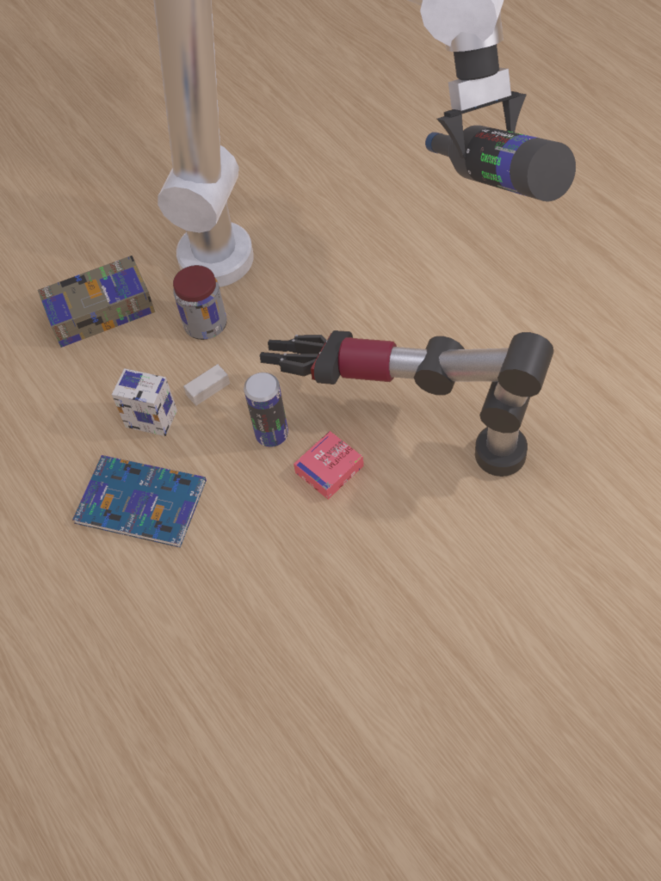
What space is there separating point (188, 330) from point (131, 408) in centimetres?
19.8

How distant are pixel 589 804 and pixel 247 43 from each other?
5.285 feet

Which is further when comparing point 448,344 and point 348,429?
point 348,429

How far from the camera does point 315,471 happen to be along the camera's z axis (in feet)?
5.350

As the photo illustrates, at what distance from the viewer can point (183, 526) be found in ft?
5.302

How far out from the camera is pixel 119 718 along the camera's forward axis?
4.849ft

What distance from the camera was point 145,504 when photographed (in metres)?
1.641

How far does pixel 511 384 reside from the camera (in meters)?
1.437

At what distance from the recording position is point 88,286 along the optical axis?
5.986ft

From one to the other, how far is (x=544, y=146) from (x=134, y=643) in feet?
2.866

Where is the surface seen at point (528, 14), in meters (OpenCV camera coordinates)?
(0.402, -0.868, 2.206)

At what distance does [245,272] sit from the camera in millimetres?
1881

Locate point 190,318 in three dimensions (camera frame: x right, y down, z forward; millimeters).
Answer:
(-228, -198, 1767)

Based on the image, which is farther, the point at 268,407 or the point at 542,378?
the point at 268,407

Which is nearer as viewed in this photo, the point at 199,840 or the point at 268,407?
the point at 199,840

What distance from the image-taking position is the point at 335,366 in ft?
5.201

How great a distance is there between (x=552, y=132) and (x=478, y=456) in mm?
739
